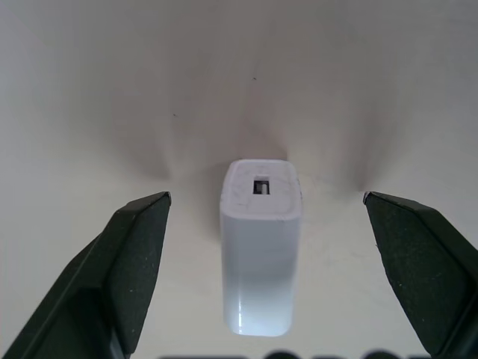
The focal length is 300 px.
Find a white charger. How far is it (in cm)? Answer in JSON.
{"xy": [260, 247], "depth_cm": 8.2}
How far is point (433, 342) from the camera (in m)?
0.068
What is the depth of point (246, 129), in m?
0.103
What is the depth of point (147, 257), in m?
0.082
